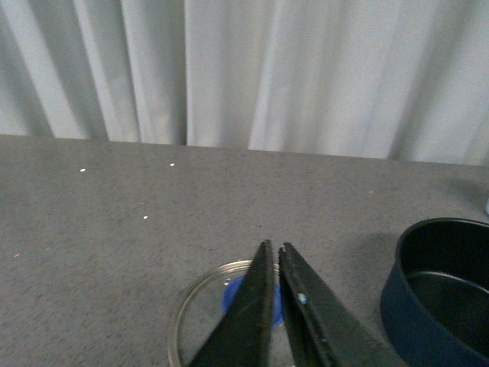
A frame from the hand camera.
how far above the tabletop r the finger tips The drop is 21.6 cm.
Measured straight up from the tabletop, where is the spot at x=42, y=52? Its height is 18.4 cm.
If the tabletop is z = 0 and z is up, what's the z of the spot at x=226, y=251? Its height is 0.0 cm.
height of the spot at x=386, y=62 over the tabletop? It's 18.7 cm up.
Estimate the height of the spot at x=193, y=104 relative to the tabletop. It's 10.1 cm up.
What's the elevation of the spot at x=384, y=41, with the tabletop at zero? Its height is 22.1 cm.
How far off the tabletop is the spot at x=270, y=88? Its height is 13.5 cm.
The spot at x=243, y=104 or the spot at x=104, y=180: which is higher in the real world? It's the spot at x=243, y=104.
